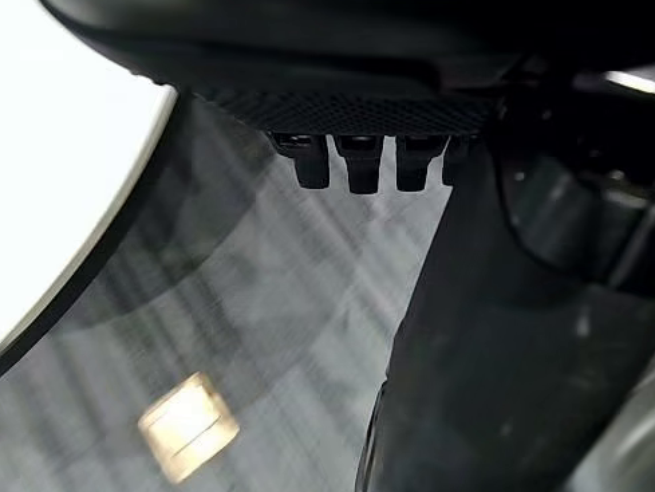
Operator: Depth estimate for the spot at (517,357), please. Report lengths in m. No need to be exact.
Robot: 0.06 m
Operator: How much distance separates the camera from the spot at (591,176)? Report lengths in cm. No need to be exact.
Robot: 4 cm
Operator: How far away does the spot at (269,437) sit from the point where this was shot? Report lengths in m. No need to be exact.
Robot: 0.66 m
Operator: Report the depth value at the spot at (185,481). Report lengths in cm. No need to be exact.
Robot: 69 cm
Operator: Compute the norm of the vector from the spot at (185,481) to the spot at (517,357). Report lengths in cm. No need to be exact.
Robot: 76 cm
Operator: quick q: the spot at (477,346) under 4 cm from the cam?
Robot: No
